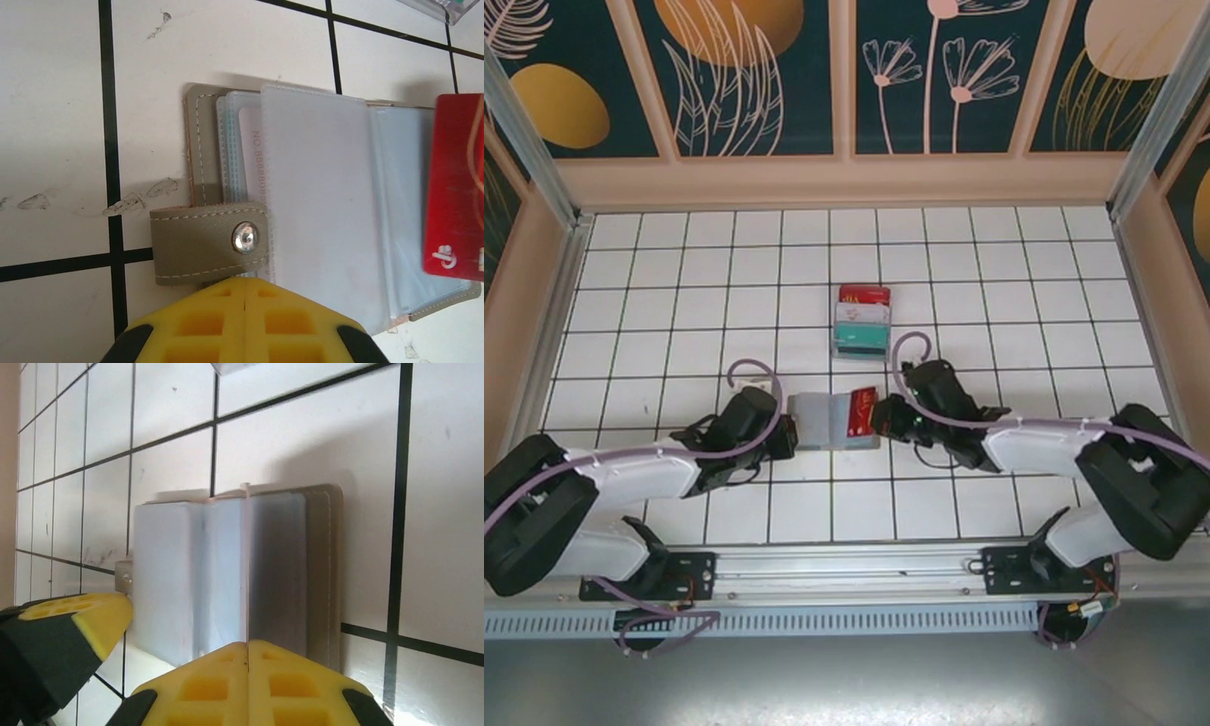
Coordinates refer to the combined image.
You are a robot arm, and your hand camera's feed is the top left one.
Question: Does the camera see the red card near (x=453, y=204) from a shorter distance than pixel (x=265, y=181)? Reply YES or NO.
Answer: NO

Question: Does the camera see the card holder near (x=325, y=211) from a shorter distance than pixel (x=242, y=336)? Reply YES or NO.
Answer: NO

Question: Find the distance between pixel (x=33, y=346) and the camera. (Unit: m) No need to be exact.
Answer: It's about 0.08 m away.

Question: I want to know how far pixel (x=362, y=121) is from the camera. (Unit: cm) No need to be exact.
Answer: I'd estimate 13 cm.

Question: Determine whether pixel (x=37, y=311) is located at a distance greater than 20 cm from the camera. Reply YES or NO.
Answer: NO

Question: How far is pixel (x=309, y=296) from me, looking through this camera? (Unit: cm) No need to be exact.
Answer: Somewhere near 11 cm.

